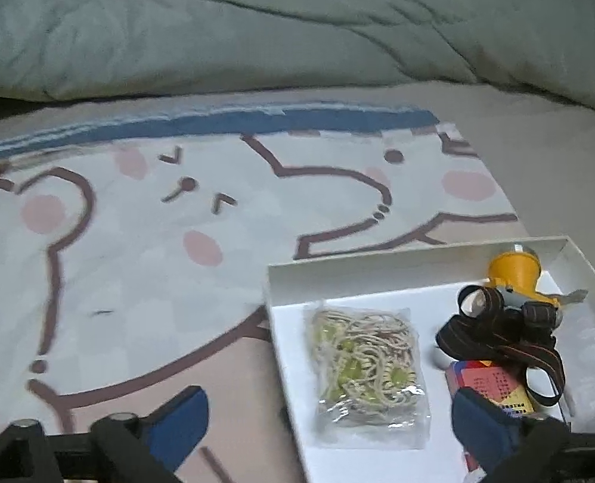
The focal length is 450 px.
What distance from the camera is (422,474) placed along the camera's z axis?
0.896 feet

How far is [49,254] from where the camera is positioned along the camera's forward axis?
1.204 feet

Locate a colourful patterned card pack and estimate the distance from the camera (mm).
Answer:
(495, 386), 304 mm

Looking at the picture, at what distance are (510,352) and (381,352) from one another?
10.4 centimetres

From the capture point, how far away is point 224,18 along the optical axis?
23.60 inches

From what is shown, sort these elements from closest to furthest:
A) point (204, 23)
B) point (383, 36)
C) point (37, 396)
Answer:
point (37, 396), point (204, 23), point (383, 36)

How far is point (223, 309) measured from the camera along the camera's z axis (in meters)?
0.360

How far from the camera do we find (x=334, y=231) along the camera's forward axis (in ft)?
1.437

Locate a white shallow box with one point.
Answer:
(284, 308)

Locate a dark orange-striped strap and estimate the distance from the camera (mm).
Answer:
[522,353], 299 mm

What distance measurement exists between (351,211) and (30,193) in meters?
0.339

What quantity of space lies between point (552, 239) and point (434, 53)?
446 millimetres

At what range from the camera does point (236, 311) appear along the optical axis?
36.1cm

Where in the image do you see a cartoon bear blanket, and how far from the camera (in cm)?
[93,261], 37.0 cm

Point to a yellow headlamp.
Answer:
(513,276)

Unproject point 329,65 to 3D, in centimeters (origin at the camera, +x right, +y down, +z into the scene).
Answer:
(4.6, -27.3, 65.2)

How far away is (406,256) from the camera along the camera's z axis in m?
0.368

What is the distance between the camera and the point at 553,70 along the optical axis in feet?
2.476

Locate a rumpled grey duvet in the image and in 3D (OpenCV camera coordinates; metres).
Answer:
[242, 11], at (-0.088, -0.351, 0.608)

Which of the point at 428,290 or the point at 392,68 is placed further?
the point at 392,68

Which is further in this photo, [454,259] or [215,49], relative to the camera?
[215,49]

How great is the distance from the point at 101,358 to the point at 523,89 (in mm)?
904

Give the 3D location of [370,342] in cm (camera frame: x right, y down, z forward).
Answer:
(5.3, 7.4, 31.7)
